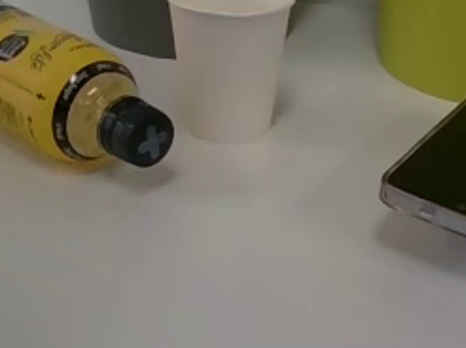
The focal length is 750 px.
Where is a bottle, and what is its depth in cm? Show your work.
Position in the image: (16, 69)
Endpoints: (6, 132), (58, 29)
Apparent size = √((58 - 6)² + (132 - 29)²) = 115 px
True size ≈ 6.1 cm
Depth = focal length · true size / apparent size = 750 · 6.1 / 115 = 39.8 cm
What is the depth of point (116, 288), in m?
0.318
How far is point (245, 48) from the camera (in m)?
0.398
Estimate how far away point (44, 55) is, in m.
0.377
